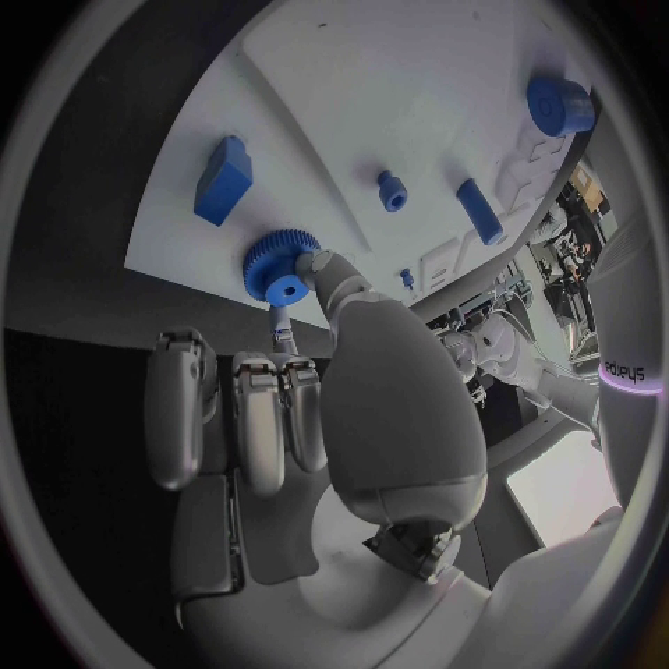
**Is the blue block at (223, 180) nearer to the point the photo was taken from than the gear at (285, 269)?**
Yes.

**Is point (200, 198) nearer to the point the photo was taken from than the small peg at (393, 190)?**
Yes.

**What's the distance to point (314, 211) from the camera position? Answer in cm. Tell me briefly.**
Relative to the camera, point (314, 211) sits at a depth of 10.4 centimetres.

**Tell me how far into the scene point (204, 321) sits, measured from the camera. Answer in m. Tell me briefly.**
Point (204, 321) is at a depth of 0.164 metres.

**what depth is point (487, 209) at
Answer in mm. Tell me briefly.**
Relative to the camera, point (487, 209) sits at a depth of 86 millimetres.

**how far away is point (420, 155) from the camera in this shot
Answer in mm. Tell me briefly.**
From where the picture was taken, point (420, 155) is about 74 millimetres away.

